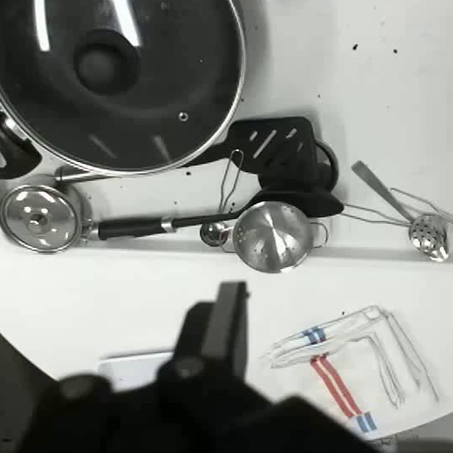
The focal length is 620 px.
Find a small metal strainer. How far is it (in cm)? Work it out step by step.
Position in the image: (273, 237)
Endpoints: (232, 237), (313, 237)
Span in pixels = 313 - 232 = 81 px
Real span ≈ 9.7 cm
Distance = focal length · real span / span in pixels = 620 · 9.7 / 81 = 74.2 cm
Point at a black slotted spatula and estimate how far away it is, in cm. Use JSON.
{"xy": [271, 144], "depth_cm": 69.9}
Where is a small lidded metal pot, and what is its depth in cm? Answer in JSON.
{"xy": [39, 219], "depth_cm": 74.8}
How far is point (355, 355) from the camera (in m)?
0.896
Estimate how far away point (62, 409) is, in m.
0.103
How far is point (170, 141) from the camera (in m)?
0.653
